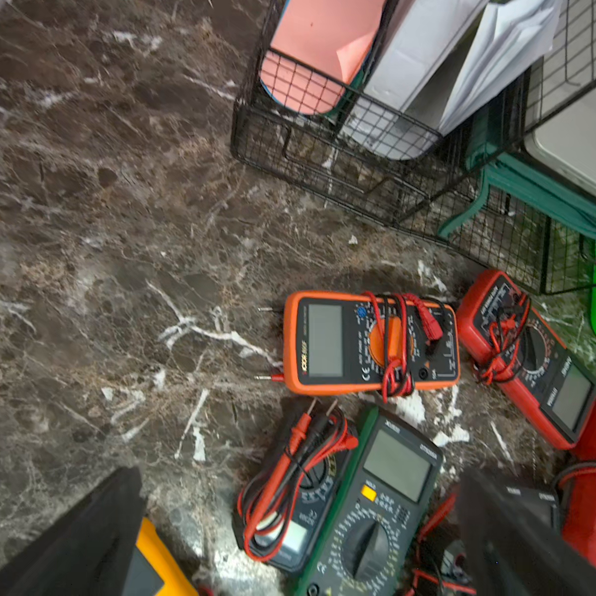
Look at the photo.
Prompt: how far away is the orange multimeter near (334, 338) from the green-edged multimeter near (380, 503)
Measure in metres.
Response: Roughly 0.14 m

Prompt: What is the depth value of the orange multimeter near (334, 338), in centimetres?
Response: Roughly 28 cm

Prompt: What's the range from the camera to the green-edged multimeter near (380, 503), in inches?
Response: Roughly 11 in

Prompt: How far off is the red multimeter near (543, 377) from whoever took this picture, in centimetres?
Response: Roughly 35 cm

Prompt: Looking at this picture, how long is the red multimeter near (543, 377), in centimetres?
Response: Roughly 18 cm

